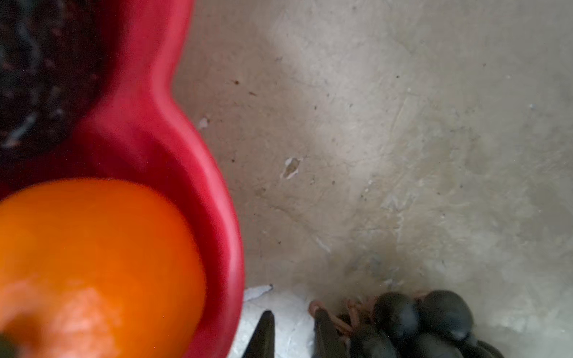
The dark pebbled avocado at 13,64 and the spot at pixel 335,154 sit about 0.091 m from each other.
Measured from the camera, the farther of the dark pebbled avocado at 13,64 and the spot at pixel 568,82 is the spot at pixel 568,82.
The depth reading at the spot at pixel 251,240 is 0.107 m.
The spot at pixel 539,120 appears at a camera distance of 0.112 m.
